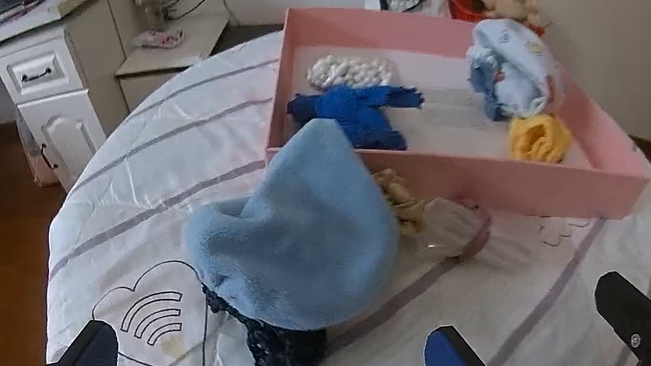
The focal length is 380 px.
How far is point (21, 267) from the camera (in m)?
1.42
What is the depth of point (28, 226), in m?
1.57
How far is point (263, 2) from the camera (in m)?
1.37
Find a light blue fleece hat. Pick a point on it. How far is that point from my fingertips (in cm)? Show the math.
Where the fingertips would meet: pixel (269, 318), depth ≈ 13.1 cm
Light blue fleece hat: pixel (302, 255), depth ≈ 17.9 cm
Ahead = object depth − fingertip depth = 17.9 − 13.1 = 4.8 cm
Right of the fingertips ≈ 1.6 cm
Down from the fingertips ≈ -1.8 cm
Total distance = √(ahead² + right² + down²) = √(4.8² + 1.6² + (-1.8)²) = 5.4 cm
